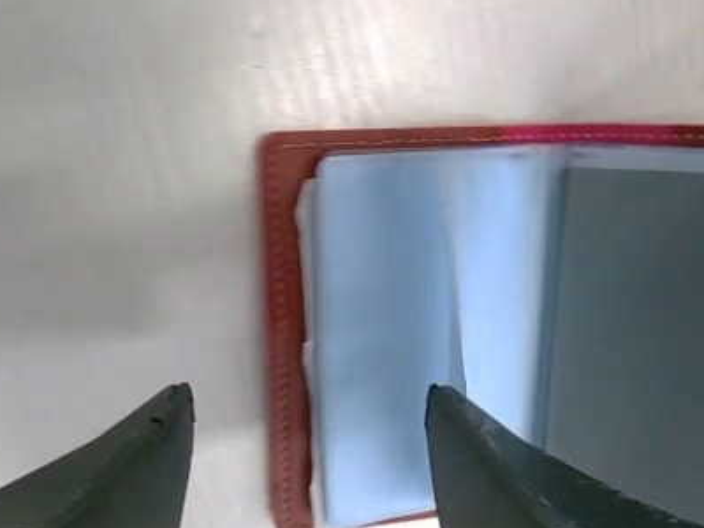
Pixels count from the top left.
Question: I'm checking: point (x=396, y=410) further than 10 centimetres from the camera?
Answer: yes

Question: What's the camera's distance to the darker grey panel at pixel (x=682, y=345)? (in centimeters)
Answer: 15.0 centimetres

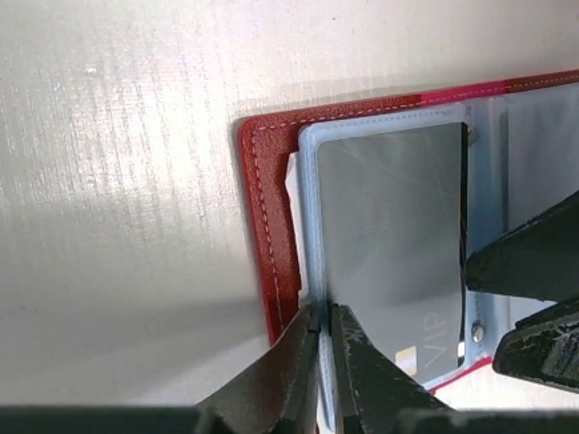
Question: I'm checking: the white table at pixel (x=101, y=128) further than 5 centimetres from the camera?
Answer: yes

Question: What's the camera's distance to point (x=423, y=11)? (in centimeters)
Answer: 16.0 centimetres

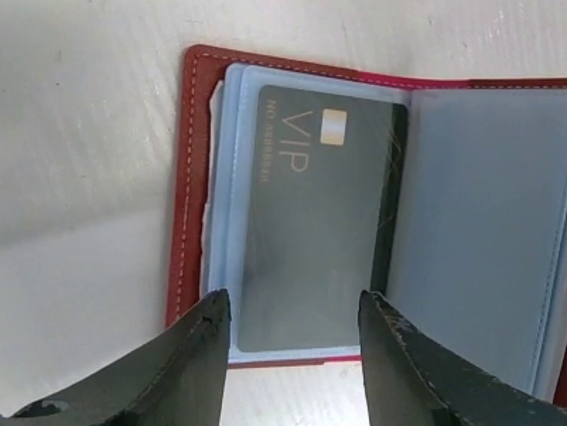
Question: I'm checking: the grey credit card at pixel (x=310, y=224) further than 9 centimetres from the camera?
Answer: yes

Question: What's the camera's distance to the tabletop at pixel (x=14, y=33)? (in centimeters)
Answer: 15.5 centimetres

